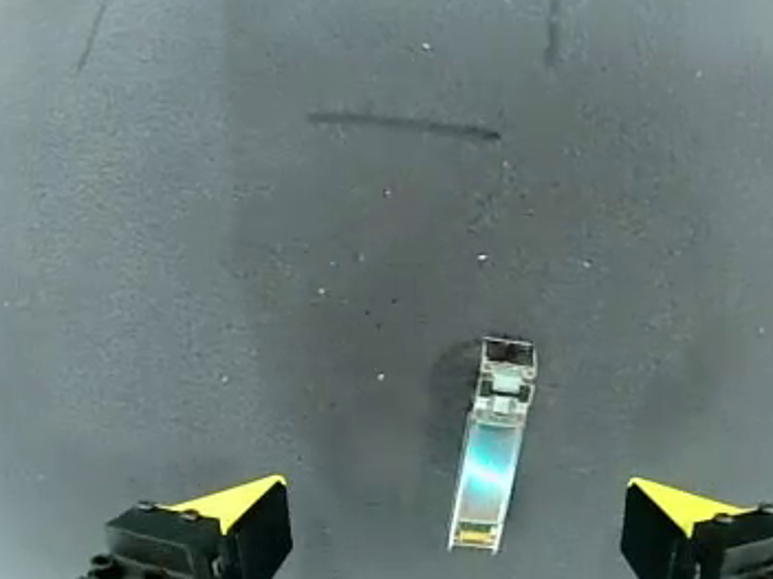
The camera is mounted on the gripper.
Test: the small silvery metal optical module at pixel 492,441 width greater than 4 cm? no
